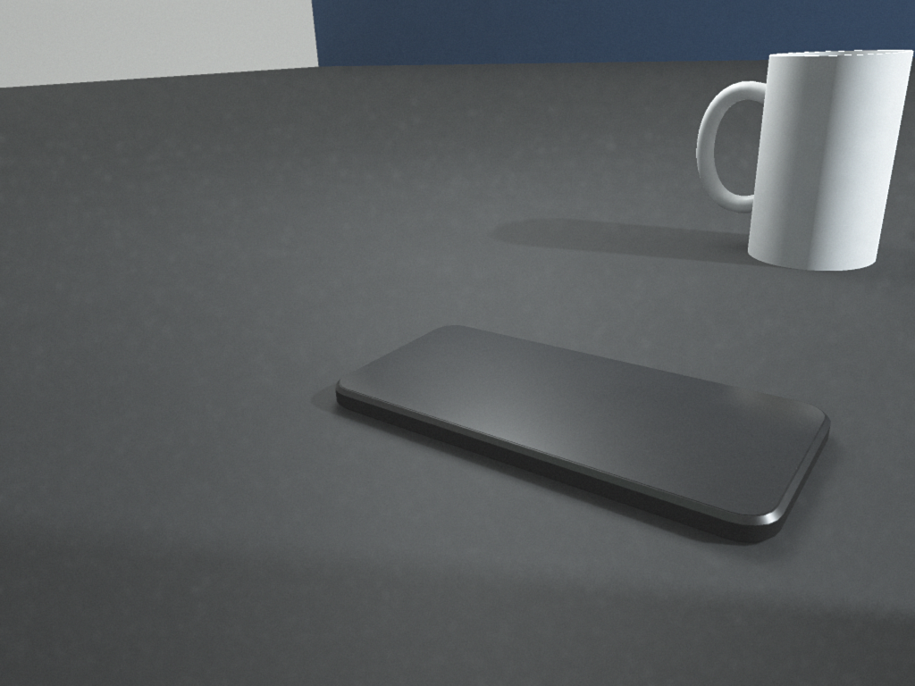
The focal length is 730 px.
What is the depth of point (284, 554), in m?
0.191
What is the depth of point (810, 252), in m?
0.390
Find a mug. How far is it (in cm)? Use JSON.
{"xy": [817, 155], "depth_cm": 37.3}
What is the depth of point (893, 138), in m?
0.373
